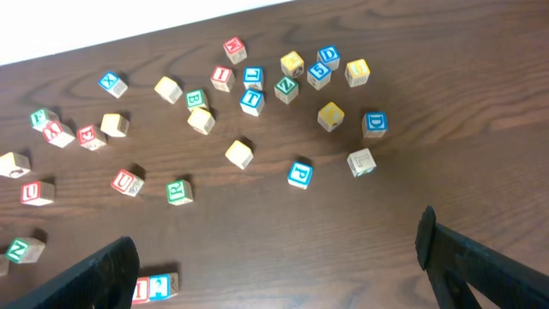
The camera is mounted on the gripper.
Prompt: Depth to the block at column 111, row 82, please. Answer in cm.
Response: 50.4 cm

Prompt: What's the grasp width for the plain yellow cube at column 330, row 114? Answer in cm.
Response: 3.8 cm

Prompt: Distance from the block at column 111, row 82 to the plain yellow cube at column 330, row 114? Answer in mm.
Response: 395 mm

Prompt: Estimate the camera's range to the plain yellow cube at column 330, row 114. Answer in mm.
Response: 445 mm

